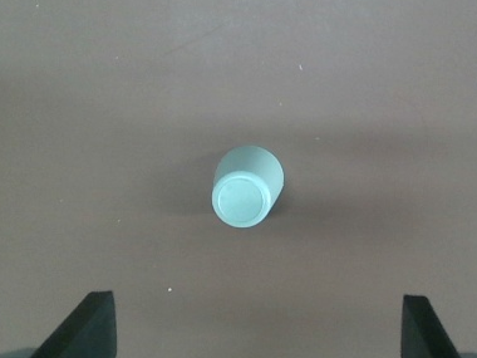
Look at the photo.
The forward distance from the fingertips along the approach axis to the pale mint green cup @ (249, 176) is 29 cm.
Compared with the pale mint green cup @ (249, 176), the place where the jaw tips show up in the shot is lower.
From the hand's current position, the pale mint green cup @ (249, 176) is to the left.
